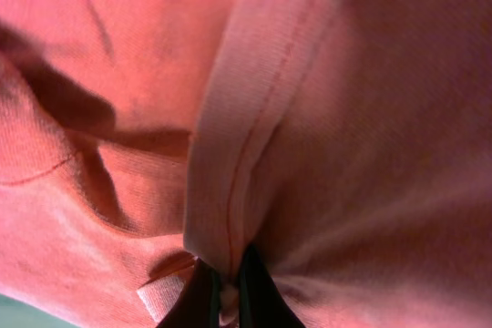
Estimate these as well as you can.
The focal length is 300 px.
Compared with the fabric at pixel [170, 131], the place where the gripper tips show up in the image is lower.
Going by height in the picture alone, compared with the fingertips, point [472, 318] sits lower.
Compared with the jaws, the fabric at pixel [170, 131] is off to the left.
